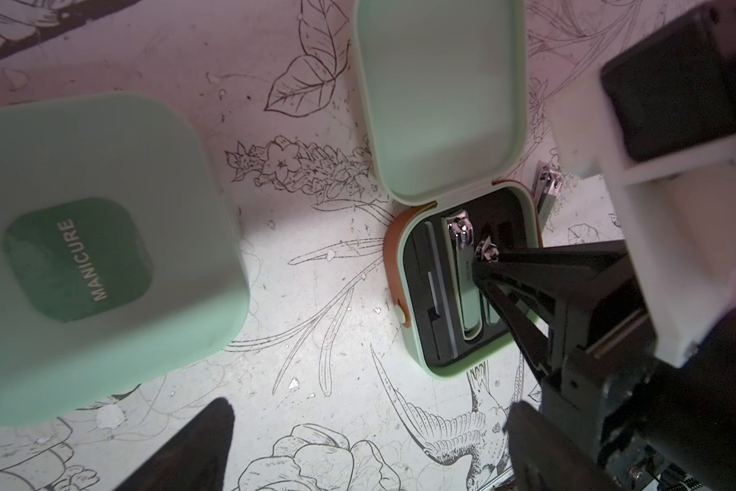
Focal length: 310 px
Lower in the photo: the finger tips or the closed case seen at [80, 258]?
the finger tips

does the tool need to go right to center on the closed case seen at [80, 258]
nope

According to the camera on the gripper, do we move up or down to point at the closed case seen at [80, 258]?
up

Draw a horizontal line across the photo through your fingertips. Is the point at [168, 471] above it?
nope

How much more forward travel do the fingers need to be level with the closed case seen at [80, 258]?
~4.0 centimeters

